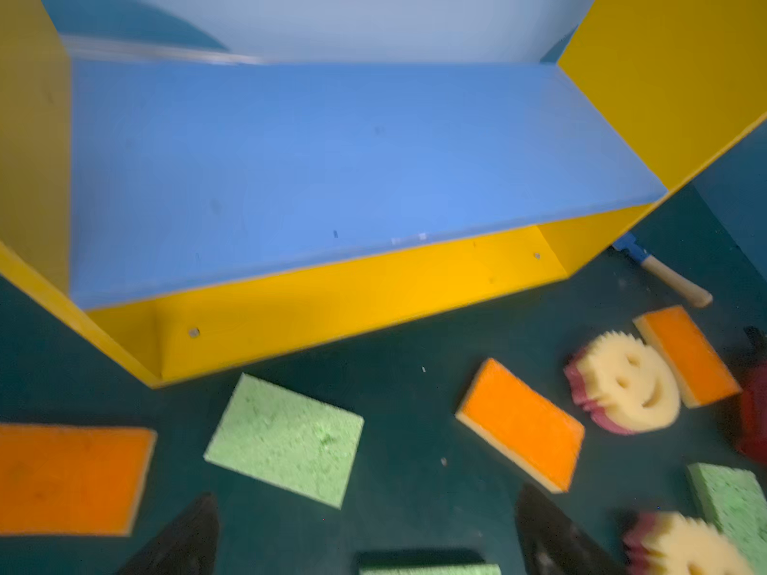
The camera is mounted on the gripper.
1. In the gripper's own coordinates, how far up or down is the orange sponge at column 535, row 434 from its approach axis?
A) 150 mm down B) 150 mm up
A
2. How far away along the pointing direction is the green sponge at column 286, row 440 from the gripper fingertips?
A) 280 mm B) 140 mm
B
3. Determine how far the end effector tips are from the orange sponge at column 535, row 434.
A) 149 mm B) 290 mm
B
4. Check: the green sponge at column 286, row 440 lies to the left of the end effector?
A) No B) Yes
B
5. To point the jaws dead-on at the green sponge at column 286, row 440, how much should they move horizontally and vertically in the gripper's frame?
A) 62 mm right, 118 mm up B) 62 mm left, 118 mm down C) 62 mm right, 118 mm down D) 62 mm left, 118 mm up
B
